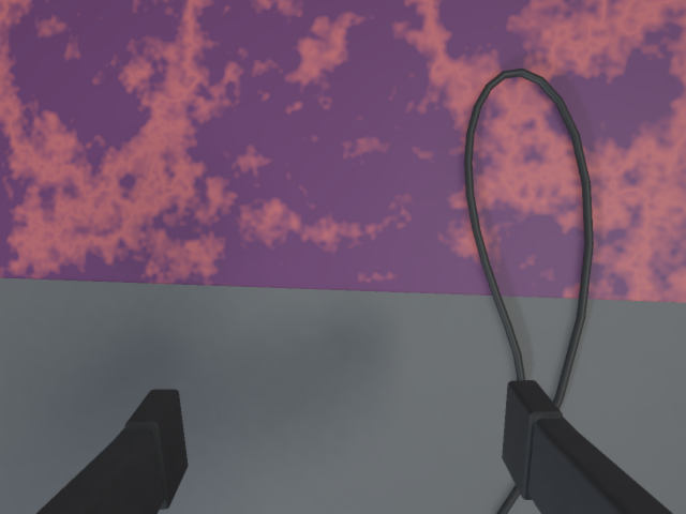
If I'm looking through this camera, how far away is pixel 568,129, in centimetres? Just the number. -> 20.9
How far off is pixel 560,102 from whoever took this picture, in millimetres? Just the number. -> 209
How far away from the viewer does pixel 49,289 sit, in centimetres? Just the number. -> 24.9
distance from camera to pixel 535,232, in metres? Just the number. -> 0.215
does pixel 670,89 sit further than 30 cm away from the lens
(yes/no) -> no
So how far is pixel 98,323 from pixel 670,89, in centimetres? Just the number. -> 30.5
